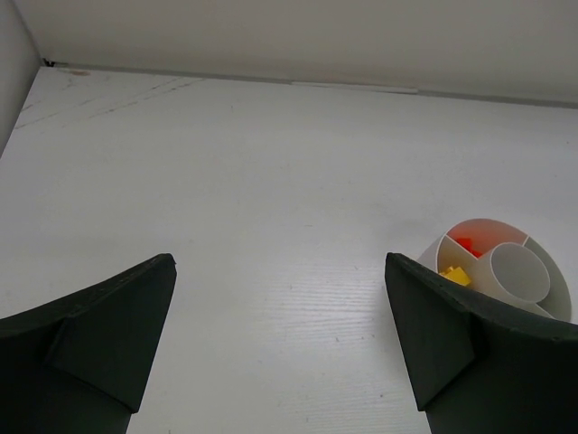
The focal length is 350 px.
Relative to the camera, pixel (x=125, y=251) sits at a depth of 41.4 centimeters.
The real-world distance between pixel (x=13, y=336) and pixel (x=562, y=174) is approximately 73.9 centimeters.
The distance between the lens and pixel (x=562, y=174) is 59.1 centimeters.
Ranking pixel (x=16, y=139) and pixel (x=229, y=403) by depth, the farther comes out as pixel (x=16, y=139).
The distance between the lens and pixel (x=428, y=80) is 64.4 centimeters.
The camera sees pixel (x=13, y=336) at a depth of 6.5 centimeters.
